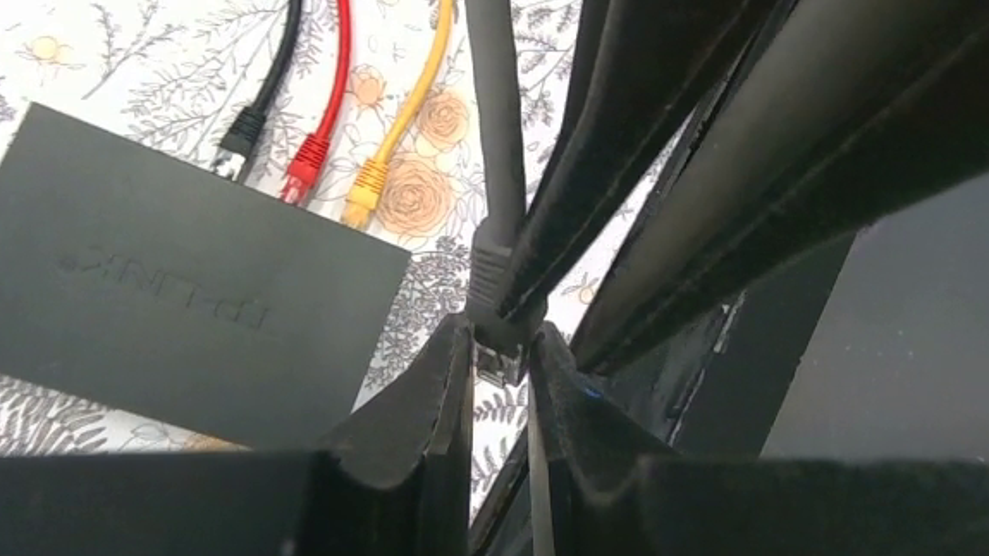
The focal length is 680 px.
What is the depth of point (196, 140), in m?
0.296
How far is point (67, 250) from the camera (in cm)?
25.7
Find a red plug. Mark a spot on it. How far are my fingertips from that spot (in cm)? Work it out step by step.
Where the fingertips would meet: at (501, 332), depth ≈ 14.9 cm
Red plug: at (305, 167), depth ≈ 29.6 cm
Forward = object depth - fingertip depth = 29.6 - 14.9 = 14.7 cm
Right of the fingertips ≈ -8.7 cm
Down from the fingertips ≈ -5.4 cm
Distance = √(forward² + right² + down²) = √(14.7² + (-8.7)² + (-5.4)²) = 17.9 cm
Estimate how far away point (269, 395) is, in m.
0.276
